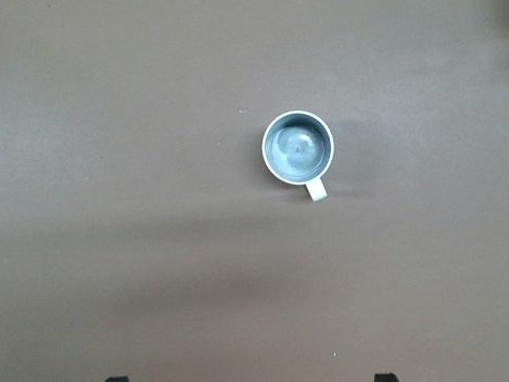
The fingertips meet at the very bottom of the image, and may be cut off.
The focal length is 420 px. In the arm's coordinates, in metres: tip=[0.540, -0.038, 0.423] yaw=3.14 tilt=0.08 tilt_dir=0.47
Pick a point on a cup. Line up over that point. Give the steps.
Cup: at (298, 140)
Where the gripper would land: (292, 226)
Error right in the picture ≈ 0.010 m
Error up in the picture ≈ 0.118 m
Picture right, in the arm's axes = (cos(yaw), sin(yaw)) = (cos(3.14), sin(3.14)) = (-1.000, 0.002)
Picture up, in the arm's axes = (-sin(yaw), cos(yaw)) = (-0.002, -1.000)
Move = error right · picture right + error up · picture up = 0.010 · (-1.000, 0.002) + 0.118 · (-0.002, -1.000) = (-0.010, -0.118) m
New position = tip + move = (0.540, -0.038) + (-0.010, -0.118) = (0.530, -0.156) m
Distance to move = √((-0.010)² + (-0.118)²) = 0.118 m
Lined up before the move (within 0.02 m)? 0.118 ≥ 0.02, so no
